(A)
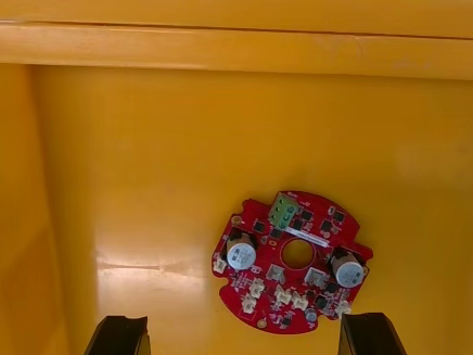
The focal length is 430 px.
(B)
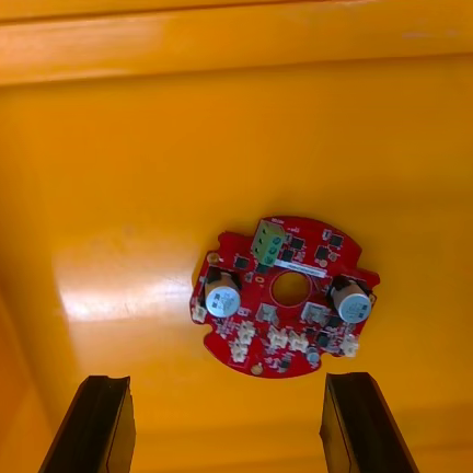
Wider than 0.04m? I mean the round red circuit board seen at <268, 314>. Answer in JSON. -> {"answer": true}
